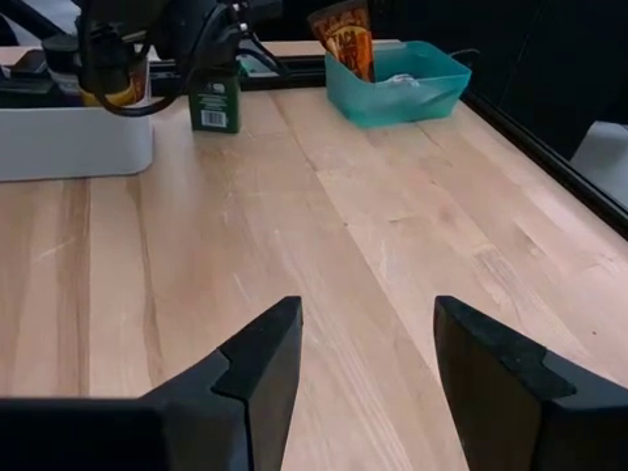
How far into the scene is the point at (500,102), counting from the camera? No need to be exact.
155 cm
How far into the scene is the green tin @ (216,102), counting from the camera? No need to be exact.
49 cm
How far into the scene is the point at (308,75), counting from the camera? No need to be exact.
64 cm
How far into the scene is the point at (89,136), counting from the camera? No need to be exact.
42 cm
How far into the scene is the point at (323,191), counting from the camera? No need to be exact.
47 cm
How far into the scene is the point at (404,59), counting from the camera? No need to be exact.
67 cm
